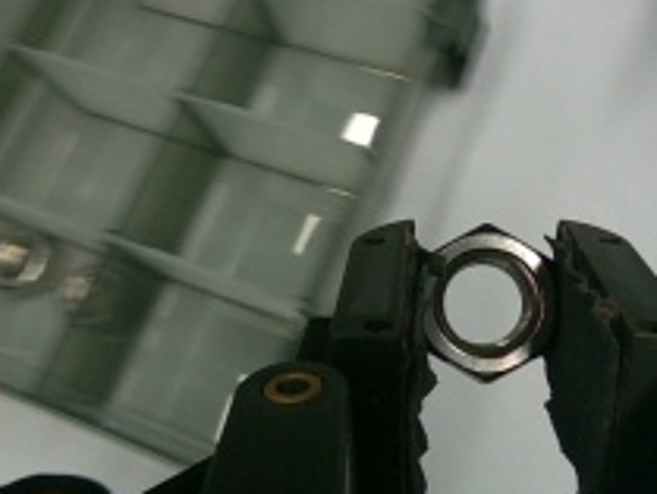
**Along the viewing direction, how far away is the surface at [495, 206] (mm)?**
223mm

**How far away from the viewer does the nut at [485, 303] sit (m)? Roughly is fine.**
0.21m

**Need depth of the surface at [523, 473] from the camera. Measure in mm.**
195mm

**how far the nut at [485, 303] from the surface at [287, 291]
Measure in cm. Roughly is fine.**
7cm

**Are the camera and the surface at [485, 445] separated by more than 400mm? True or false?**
False

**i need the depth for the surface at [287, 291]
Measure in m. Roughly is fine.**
0.23m

